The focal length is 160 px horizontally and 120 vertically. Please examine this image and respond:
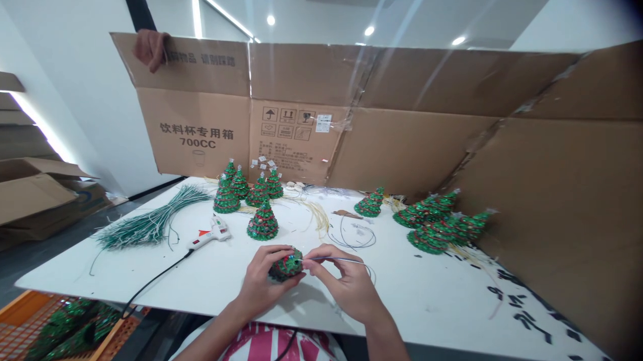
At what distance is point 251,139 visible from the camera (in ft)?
2.131

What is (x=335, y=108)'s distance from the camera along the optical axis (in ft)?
1.916

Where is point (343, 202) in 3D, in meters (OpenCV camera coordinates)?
(0.094, 0.138, 0.782)

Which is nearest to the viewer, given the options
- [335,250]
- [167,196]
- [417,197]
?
[335,250]

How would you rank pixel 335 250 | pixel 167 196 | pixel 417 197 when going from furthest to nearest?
pixel 417 197
pixel 167 196
pixel 335 250

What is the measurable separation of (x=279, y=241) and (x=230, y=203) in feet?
0.792

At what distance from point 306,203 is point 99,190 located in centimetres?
188.4

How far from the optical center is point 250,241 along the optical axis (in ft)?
1.427

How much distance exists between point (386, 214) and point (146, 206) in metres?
0.938

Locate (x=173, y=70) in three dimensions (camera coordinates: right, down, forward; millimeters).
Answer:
(-514, -520, 445)

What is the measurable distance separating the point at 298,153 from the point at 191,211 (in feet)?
1.679

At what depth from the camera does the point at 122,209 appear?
107.5 centimetres

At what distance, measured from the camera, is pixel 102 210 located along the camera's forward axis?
1035 mm

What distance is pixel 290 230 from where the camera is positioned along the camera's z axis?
52.7 centimetres

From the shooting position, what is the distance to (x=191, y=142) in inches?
23.66

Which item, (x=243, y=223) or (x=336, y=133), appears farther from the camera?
(x=336, y=133)

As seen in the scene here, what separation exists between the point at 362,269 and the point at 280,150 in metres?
0.595

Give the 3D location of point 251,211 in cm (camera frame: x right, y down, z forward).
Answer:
(-27.2, 15.8, 57.2)

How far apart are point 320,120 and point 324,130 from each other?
4.9 centimetres

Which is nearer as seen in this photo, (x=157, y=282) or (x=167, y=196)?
(x=157, y=282)

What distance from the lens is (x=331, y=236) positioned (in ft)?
1.836

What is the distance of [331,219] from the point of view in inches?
25.51

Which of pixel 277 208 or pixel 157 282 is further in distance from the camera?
pixel 277 208
